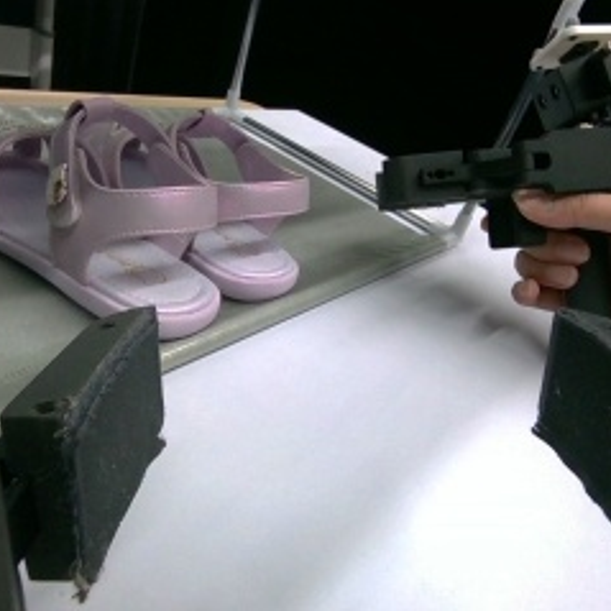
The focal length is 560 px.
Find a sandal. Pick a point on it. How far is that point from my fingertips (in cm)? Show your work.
Where the fingertips would meet: at (351, 341), depth ≈ 11.4 cm
Sandal: at (103, 241), depth ≈ 21.0 cm
Ahead = object depth − fingertip depth = 21.0 − 11.4 = 9.6 cm
Right of the fingertips ≈ -8.5 cm
Down from the fingertips ≈ -3.1 cm
Total distance = √(ahead² + right² + down²) = √(9.6² + (-8.5)² + (-3.1)²) = 13.2 cm
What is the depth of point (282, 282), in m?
0.279
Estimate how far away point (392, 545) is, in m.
0.190
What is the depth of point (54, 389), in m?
0.072
